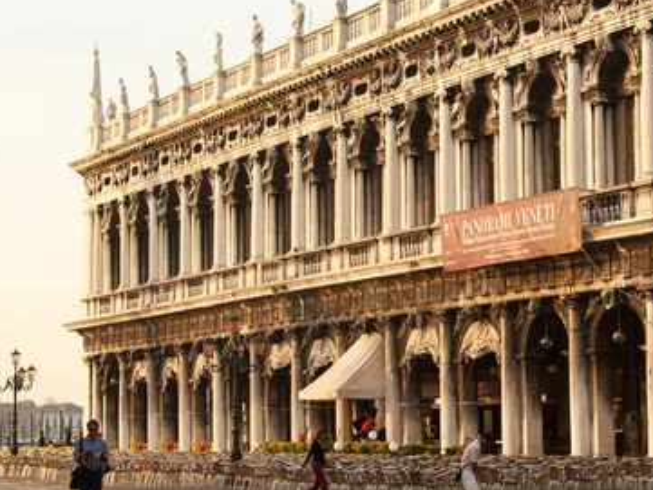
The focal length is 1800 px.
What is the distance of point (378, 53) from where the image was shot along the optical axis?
160 ft

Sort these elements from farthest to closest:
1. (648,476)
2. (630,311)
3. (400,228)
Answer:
(400,228)
(630,311)
(648,476)

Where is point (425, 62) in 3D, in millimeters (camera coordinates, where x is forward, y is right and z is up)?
(47122, 2605, 4788)

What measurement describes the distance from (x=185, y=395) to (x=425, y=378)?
14.2 meters

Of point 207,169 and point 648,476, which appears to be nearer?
point 648,476

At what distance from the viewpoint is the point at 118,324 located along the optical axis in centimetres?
6564

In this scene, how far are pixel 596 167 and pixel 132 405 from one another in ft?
95.7

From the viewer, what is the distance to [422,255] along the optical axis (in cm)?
4656

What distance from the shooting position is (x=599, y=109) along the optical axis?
40734 mm

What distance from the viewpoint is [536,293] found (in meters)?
42.0

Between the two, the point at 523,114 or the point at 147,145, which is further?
the point at 147,145

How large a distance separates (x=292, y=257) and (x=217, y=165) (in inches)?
264

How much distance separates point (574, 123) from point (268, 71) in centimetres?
1707

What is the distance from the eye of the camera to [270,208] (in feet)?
183

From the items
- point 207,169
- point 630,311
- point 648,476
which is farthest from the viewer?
point 207,169

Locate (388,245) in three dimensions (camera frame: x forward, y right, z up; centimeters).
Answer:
(4835, 165, 0)

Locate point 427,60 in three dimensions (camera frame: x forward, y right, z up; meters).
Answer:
(47.03, 2.65, 4.83)

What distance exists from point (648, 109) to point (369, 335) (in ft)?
42.6

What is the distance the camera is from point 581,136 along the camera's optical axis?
4122cm

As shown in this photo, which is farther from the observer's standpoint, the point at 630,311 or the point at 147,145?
the point at 147,145

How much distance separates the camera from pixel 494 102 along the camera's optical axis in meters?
44.4

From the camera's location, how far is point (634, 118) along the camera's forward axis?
40.1 metres

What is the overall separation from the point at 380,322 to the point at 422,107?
19.4 ft
